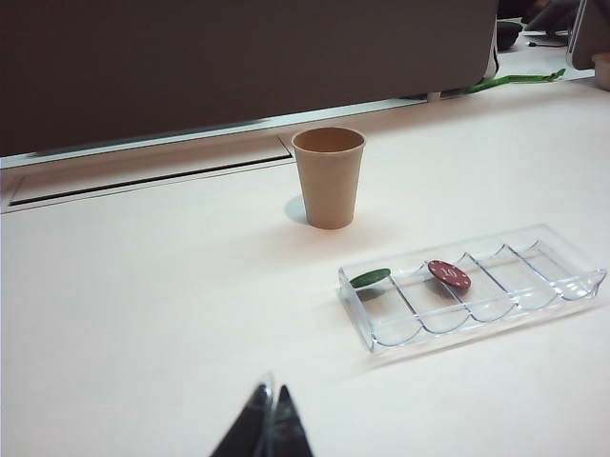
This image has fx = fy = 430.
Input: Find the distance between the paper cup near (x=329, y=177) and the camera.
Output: About 41.6cm
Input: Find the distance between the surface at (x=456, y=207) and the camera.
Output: About 49.1cm
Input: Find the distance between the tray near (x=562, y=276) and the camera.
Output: About 37.9cm
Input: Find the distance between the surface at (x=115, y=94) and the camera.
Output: About 63.0cm
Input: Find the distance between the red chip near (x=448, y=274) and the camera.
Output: About 37.3cm
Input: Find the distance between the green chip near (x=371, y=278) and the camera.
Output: About 35.8cm
